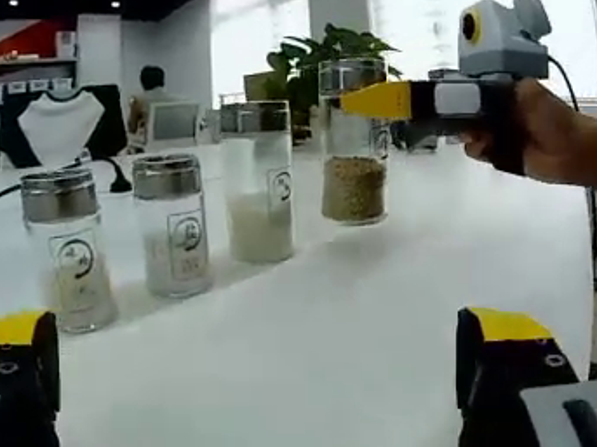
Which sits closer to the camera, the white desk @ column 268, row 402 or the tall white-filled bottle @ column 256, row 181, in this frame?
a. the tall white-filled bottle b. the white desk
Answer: b
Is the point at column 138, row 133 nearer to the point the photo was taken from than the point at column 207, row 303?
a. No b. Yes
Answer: a
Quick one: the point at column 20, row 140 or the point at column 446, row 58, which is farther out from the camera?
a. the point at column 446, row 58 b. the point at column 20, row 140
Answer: a
